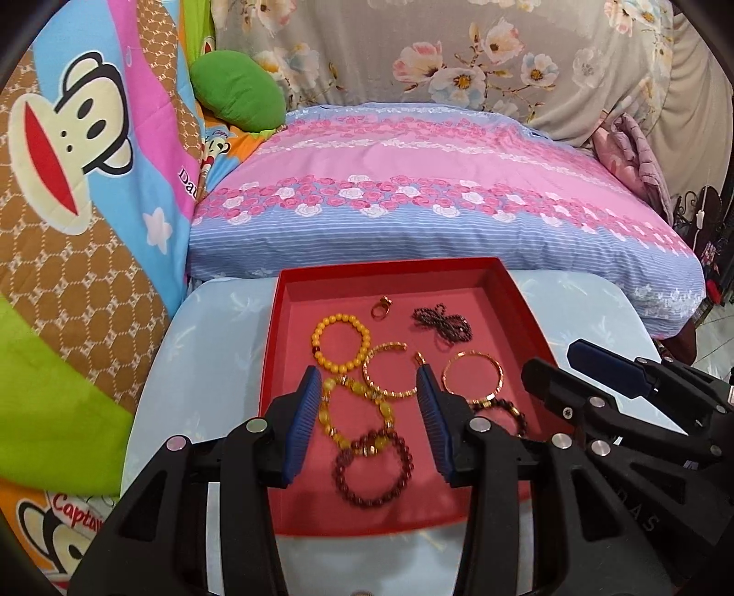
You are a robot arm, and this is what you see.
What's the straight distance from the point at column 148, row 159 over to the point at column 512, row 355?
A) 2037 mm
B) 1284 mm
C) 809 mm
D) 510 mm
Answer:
D
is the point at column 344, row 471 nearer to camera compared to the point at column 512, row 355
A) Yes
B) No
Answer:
A
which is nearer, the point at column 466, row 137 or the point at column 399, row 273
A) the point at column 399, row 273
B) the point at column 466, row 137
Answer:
A
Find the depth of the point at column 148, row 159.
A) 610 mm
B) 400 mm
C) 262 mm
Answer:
C
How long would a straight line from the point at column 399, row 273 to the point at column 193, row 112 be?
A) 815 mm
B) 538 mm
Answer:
B
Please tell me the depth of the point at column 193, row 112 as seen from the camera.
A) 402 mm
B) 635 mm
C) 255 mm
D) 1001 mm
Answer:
A
